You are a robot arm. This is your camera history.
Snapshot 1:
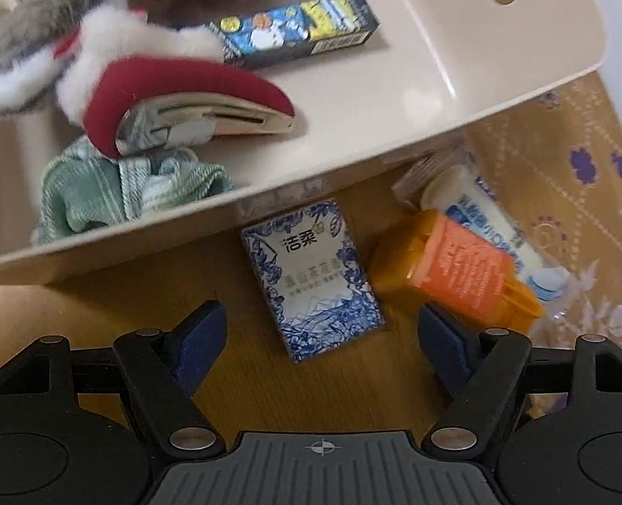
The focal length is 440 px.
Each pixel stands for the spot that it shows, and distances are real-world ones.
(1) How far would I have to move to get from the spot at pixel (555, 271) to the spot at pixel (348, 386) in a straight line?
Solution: Roughly 141 mm
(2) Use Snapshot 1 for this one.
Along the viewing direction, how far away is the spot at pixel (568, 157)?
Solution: Roughly 281 mm
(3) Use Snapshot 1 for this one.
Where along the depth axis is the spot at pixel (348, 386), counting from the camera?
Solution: Roughly 218 mm
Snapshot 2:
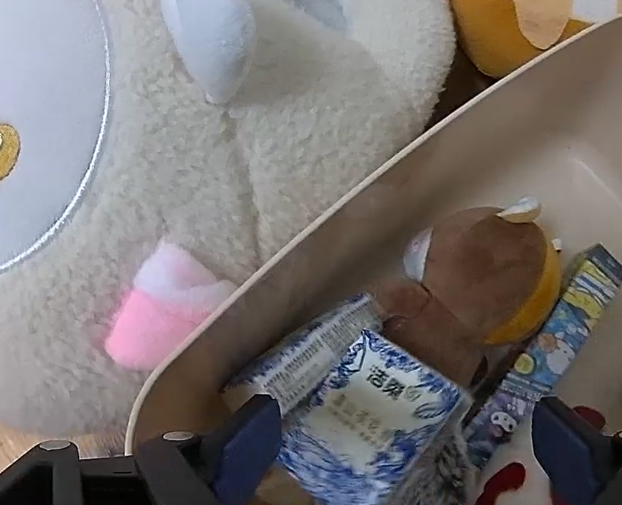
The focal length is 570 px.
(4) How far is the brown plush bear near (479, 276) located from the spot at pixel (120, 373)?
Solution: Roughly 146 mm
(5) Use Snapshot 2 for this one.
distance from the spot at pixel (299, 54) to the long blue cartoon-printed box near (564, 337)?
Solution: Roughly 185 mm
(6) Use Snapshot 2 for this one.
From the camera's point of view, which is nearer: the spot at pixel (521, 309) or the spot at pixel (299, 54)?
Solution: The spot at pixel (299, 54)
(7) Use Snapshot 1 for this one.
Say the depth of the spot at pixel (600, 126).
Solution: Roughly 298 mm
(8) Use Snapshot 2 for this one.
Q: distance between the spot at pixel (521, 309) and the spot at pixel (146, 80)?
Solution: Roughly 173 mm
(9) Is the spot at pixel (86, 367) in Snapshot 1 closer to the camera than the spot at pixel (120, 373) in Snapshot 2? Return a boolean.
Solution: True
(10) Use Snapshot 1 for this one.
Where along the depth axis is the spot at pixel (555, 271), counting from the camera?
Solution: Roughly 240 mm
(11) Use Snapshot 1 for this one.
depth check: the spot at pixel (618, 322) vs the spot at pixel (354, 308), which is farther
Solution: The spot at pixel (618, 322)
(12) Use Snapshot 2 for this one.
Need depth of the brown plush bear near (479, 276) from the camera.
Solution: Roughly 230 mm
